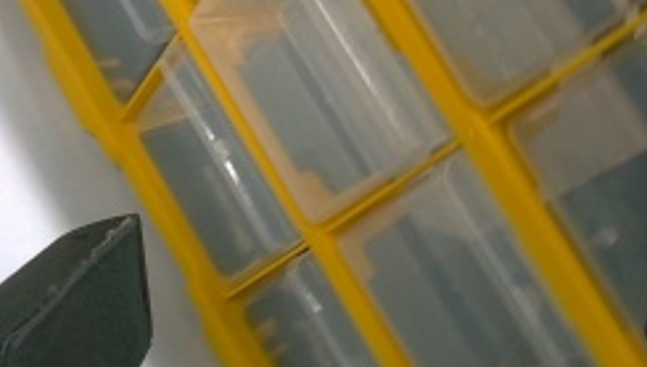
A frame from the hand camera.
How far is the spot at column 598, row 69 from where the picture was taken in millimeters? Return JSON. -> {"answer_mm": 177}
How far is the spot at column 202, row 101 from where the picture was taken in millimeters? Return JSON. -> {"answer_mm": 282}
How far is the spot at column 268, row 170 from where the picture was taken in millimeters? Return JSON. -> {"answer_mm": 269}
How far is the spot at column 632, row 246 from where the picture was taken in millimeters? Return JSON. -> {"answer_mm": 186}
How far is the spot at column 510, row 109 from where the picture was taken in millimeters? Return JSON. -> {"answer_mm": 196}
How far is the spot at column 244, row 273 from where the picture was taken in millimeters? Return JSON. -> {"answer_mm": 312}
